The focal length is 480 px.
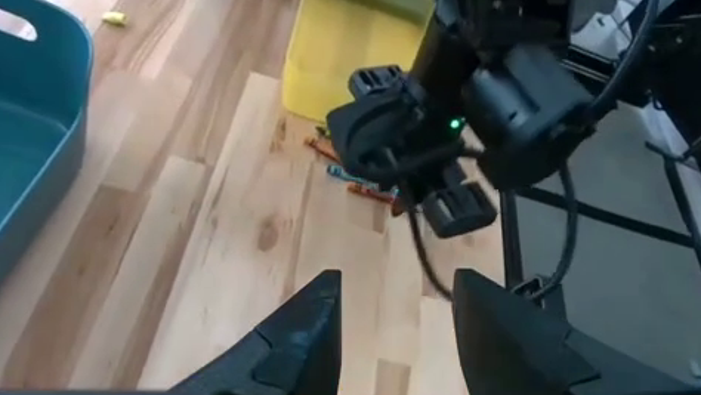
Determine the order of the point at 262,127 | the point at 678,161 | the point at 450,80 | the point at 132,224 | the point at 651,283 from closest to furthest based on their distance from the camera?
the point at 450,80, the point at 132,224, the point at 262,127, the point at 651,283, the point at 678,161

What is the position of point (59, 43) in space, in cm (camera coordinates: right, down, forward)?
(-22.5, -11.9, 37.5)

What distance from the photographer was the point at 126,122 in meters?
0.466

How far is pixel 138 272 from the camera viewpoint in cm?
39.1

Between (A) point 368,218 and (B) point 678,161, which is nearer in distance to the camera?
(A) point 368,218

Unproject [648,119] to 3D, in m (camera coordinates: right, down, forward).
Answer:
(1.580, -0.415, 2.507)

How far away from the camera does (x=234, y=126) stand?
0.504m

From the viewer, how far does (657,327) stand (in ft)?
5.737

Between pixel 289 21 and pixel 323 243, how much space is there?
12.51 inches

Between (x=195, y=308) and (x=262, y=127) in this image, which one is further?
(x=262, y=127)

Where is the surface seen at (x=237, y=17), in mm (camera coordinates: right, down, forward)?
(-139, -221, 595)

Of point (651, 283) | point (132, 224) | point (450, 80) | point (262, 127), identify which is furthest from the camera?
point (651, 283)

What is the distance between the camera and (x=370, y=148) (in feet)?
1.165

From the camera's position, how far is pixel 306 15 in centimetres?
63.3

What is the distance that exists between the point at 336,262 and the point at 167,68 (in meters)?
0.277

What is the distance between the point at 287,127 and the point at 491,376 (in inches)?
18.30

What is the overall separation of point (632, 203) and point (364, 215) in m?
2.029

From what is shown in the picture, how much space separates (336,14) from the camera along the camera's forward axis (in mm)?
654

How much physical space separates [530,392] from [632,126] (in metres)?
2.795

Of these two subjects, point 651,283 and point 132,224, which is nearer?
point 132,224

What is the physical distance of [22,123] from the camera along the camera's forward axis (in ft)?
1.401

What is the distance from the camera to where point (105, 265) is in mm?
386

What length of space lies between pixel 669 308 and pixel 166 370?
203.6 cm
